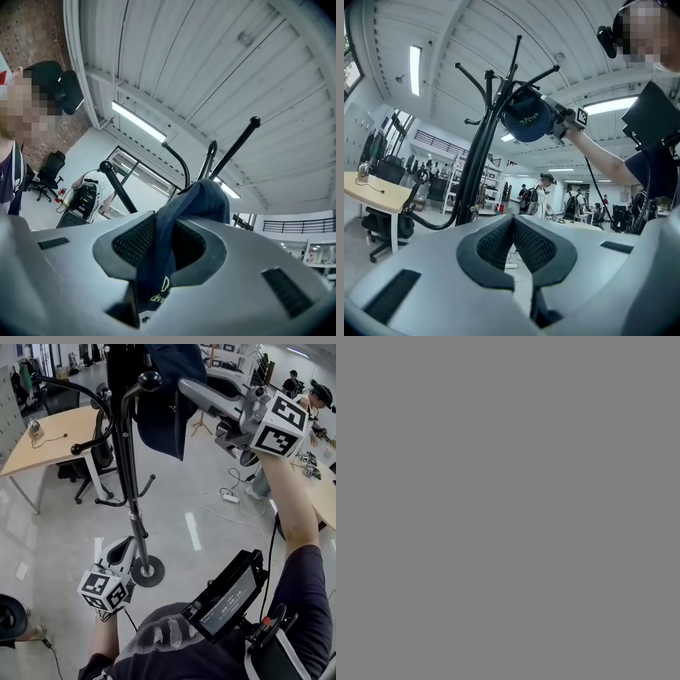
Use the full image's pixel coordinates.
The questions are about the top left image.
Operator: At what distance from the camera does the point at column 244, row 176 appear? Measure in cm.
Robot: Approximately 188.5 centimeters
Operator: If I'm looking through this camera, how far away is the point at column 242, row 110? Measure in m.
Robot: Approximately 0.995 meters
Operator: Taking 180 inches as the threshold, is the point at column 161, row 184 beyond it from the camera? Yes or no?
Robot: No
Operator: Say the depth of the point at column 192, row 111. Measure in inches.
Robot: Approximately 54.3 inches
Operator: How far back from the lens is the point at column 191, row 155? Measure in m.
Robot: Approximately 2.294 meters
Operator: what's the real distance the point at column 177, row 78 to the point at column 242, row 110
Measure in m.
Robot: Approximately 0.932 meters
